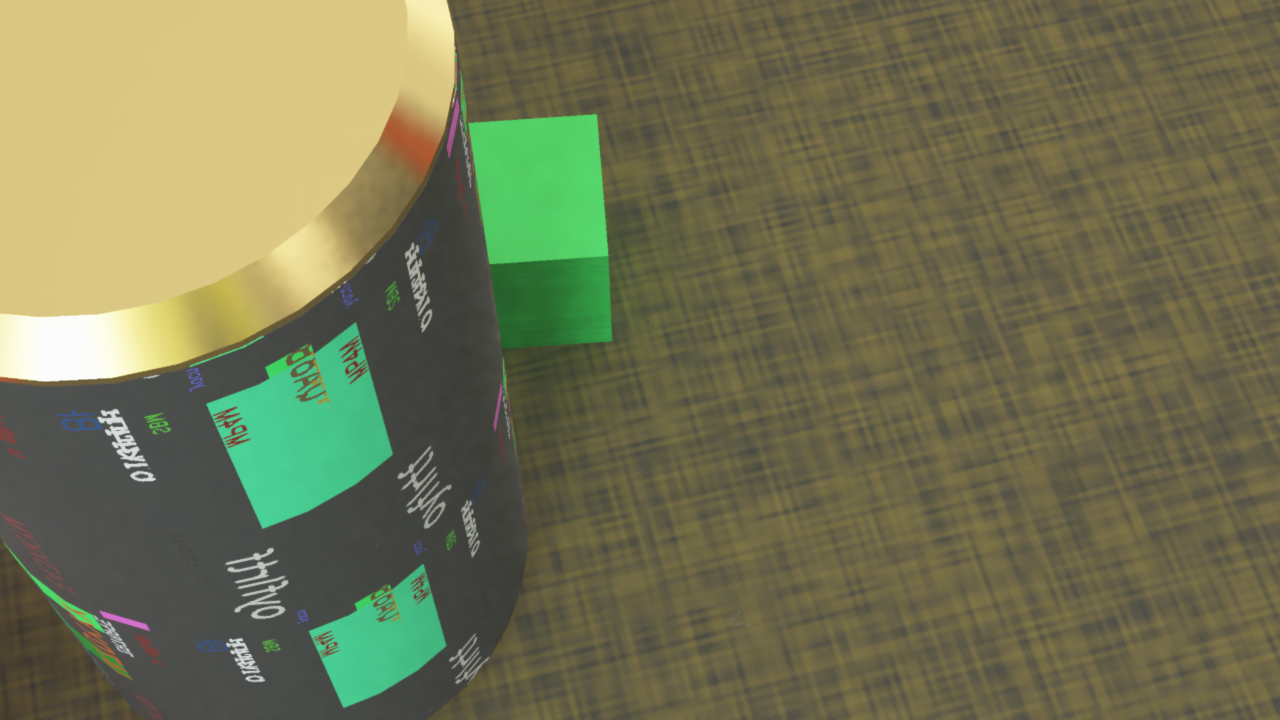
If I'm looking through this camera, how far away is the spot at (x=853, y=459)? (Unit: centimeters) Just the number.
29.2
Is the spot at (x=456, y=409) more remote from the camera than the spot at (x=667, y=232)? True or false?
false
Distance of the block @ (x=545, y=229) from the lens? (Unit: centimeters) Just the number.
28.2
Depth of the spot at (x=981, y=421) from the viewer? (Unit: centimeters) Just the number.
29.5
